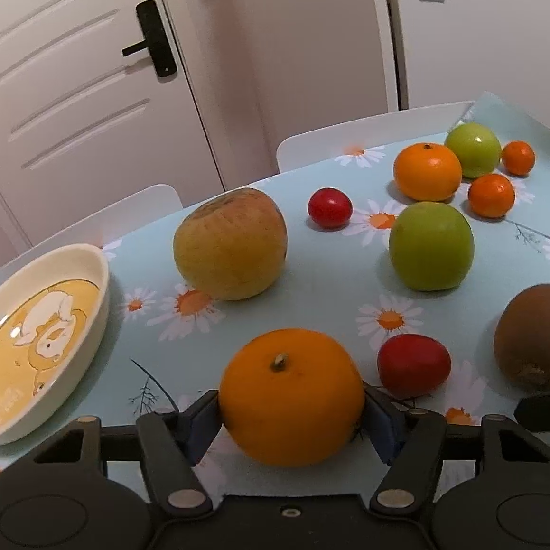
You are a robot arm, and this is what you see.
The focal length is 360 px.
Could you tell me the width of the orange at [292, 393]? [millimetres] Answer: ~55 millimetres
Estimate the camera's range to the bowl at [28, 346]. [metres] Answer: ~0.242 metres
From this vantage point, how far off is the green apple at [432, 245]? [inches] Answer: ~7.2 inches
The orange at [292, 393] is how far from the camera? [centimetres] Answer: ~12.1 centimetres
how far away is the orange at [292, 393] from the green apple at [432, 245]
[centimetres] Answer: ~11.8 centimetres
